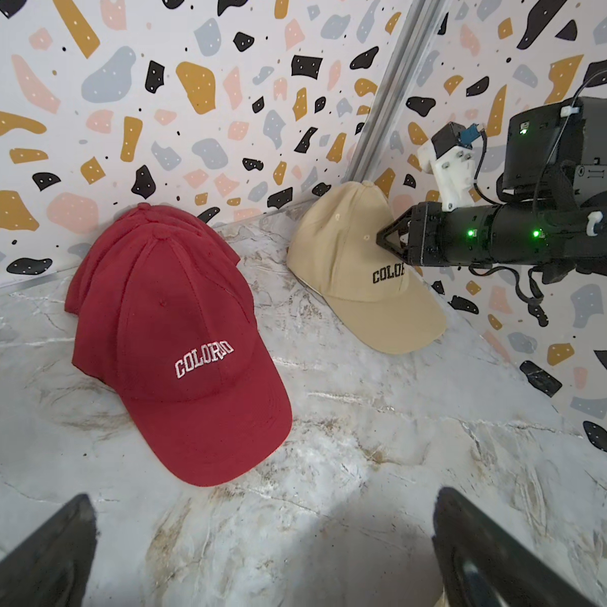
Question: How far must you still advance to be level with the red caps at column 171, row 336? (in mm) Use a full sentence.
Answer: The along-axis distance from the fingertips to the red caps at column 171, row 336 works out to 213 mm.

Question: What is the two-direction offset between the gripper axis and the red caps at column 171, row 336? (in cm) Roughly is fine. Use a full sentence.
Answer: The alignment correction needed for the red caps at column 171, row 336 in the gripper's own frame is 8 cm left and 7 cm down.

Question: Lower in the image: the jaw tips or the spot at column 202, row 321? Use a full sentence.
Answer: The jaw tips are lower in the image.

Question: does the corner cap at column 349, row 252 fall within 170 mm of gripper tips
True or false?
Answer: false

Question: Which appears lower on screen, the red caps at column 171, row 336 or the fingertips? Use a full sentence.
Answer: In the photo, the fingertips appear lower than the red caps at column 171, row 336.

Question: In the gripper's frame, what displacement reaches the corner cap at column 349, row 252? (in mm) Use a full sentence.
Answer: Measured from the fingertips in gripper coordinates, the corner cap at column 349, row 252 lies 121 mm right, 50 mm down and 389 mm forward.

